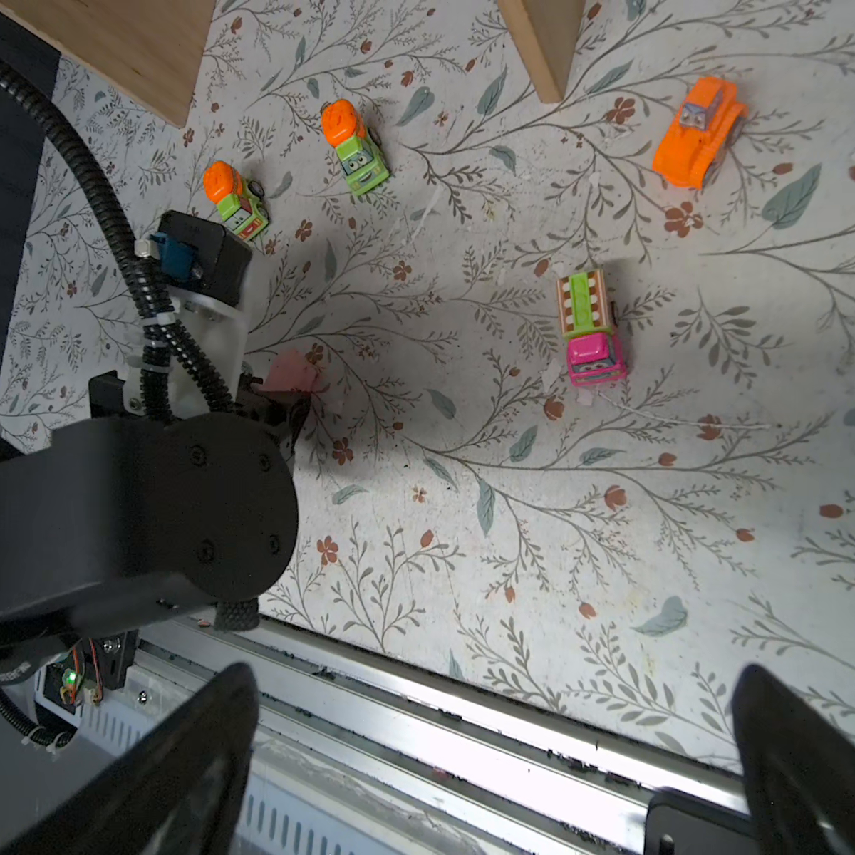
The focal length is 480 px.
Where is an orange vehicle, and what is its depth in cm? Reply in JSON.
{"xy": [708, 120], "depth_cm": 22.9}
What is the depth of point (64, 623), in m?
0.14
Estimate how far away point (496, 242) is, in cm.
30.2
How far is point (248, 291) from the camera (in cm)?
23.7
